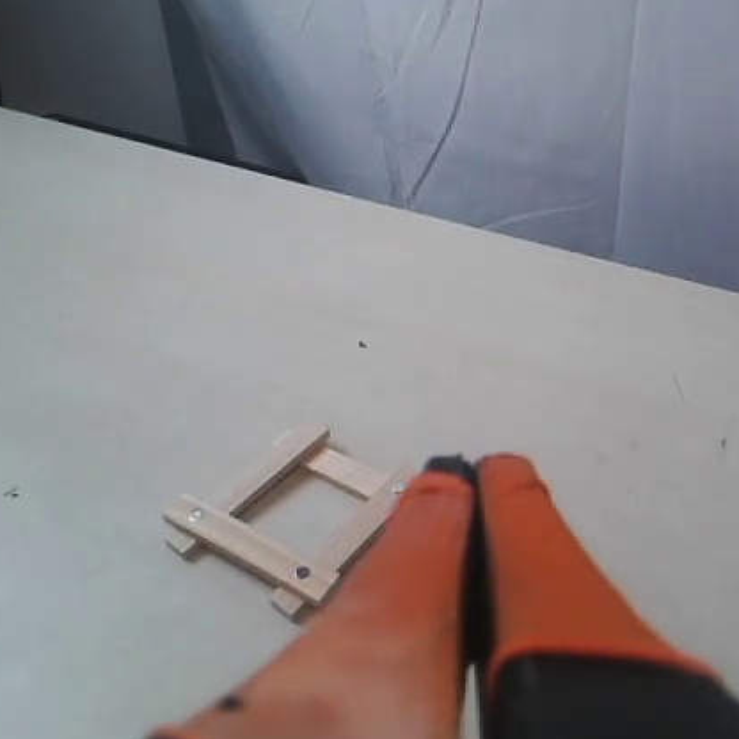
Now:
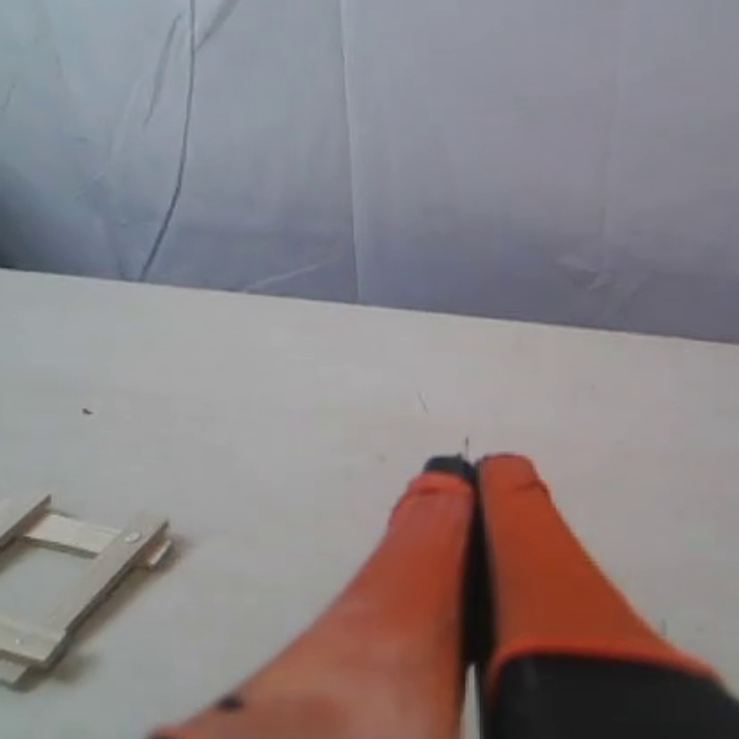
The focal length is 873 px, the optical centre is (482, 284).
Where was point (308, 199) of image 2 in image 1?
[579, 140]
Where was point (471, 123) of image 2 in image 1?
out of view
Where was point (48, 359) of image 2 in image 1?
[329, 282]
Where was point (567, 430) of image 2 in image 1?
out of view
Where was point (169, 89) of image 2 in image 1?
[458, 16]
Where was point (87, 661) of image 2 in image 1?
hidden
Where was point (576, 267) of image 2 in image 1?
out of view
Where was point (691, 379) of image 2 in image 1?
out of view
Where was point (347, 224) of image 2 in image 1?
[615, 170]
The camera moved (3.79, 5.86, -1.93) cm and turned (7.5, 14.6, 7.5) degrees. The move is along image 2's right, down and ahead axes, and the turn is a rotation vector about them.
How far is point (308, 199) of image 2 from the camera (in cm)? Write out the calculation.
Match in image 1: (579, 140)
Lens distortion: small
With the camera's turn undone = (579, 140) rotated by (-7.5, -14.6, -7.5) degrees = (344, 259)
Shift in y = 259 - 199 = 60 px
Pixels from centre = 259 - 284 = -25 px
Depth = (focal length * move down - pixels from centre * move ahead) / shift = (873 * 5.86 - (-25) * (-1.93)) / 60 = (5115.78 - 48.25) / 60 = 5067.53 / 60 = 84.5 cm
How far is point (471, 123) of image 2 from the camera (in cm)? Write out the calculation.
Match in image 1: out of view, so can't triangulate
Depth by eye ~ 78.7 cm
